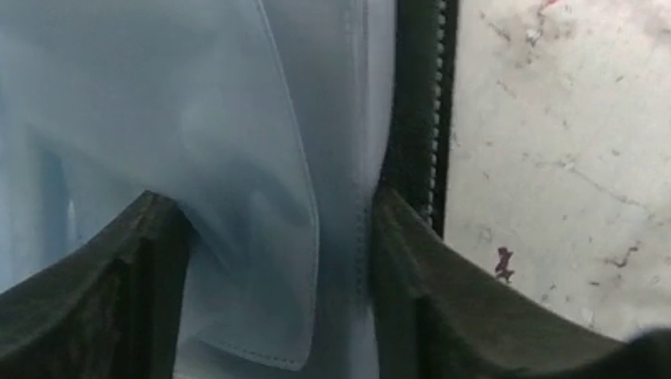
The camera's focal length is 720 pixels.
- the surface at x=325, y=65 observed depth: 5.2 in.
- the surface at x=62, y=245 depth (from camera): 6.1 in.
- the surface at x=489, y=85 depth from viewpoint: 6.1 in.
